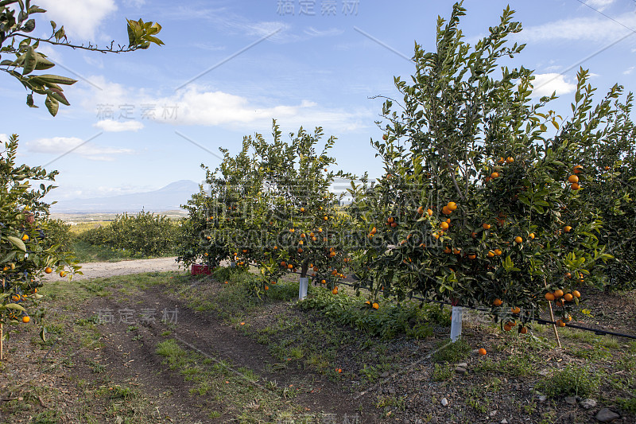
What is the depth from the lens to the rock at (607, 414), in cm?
313.9
